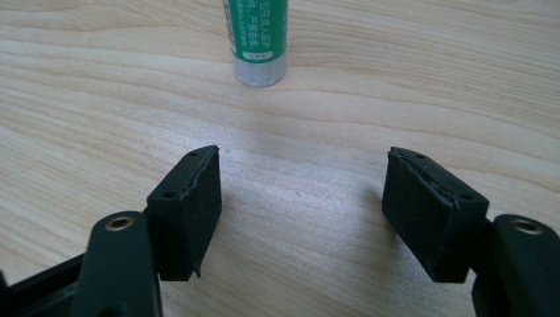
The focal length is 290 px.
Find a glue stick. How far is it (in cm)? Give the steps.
Pixel: (259, 40)
Edge pixels: (231, 43), (285, 43)
Apparent size = 285 − 231 = 54 px
Actual size ≈ 2.2 cm
Depth = focal length × actual size / apparent size = 290 × 2.2 / 54 = 11.8 cm
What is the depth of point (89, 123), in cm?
12.3
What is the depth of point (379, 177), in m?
0.11
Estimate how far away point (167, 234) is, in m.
0.07
